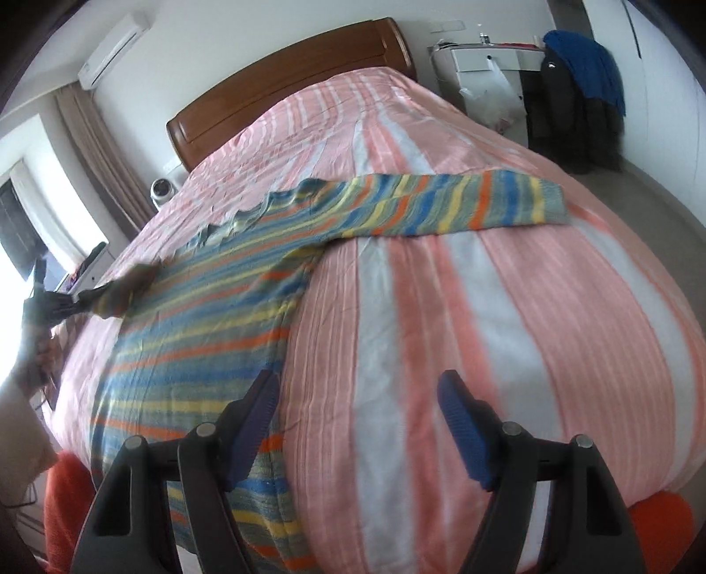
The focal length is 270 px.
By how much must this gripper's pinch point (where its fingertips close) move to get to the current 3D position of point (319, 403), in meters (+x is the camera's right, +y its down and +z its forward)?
(-0.025, 0.028, 0.036)

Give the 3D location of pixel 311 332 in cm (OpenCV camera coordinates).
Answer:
(-3.4, 2.3, 20.5)

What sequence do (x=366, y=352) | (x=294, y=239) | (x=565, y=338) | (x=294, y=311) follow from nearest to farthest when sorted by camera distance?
(x=565, y=338), (x=366, y=352), (x=294, y=311), (x=294, y=239)

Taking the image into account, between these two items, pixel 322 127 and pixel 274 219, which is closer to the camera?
pixel 274 219

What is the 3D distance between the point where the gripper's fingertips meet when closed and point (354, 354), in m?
0.051

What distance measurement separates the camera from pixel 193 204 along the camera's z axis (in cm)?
80.3

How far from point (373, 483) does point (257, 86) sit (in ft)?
6.578

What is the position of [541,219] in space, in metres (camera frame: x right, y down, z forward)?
(0.158, -0.071, 0.185)

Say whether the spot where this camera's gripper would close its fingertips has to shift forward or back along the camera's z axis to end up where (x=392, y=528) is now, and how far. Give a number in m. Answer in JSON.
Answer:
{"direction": "back", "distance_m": 0.029}

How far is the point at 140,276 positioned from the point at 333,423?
483 millimetres

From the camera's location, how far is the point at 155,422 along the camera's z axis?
189mm

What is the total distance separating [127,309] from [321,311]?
16.47 inches

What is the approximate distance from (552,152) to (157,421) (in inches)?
80.87

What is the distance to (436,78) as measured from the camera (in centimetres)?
129.8

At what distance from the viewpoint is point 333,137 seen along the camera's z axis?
0.683m

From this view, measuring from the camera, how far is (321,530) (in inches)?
4.24

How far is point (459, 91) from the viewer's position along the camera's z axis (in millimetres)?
1048

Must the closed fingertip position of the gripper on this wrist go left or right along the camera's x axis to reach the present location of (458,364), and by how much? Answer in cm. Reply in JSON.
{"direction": "right", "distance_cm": 5.9}

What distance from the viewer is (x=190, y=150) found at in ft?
5.142

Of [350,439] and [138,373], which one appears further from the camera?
[138,373]

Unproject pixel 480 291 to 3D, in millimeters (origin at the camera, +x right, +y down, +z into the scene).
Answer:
(86, -7, 175)

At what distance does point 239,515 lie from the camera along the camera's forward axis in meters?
0.121

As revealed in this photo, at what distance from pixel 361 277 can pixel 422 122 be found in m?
0.473

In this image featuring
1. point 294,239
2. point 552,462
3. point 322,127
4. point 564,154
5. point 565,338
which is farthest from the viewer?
point 564,154

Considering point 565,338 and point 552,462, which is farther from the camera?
point 565,338

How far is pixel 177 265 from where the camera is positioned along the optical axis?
1.401 feet

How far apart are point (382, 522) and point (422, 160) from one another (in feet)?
1.279
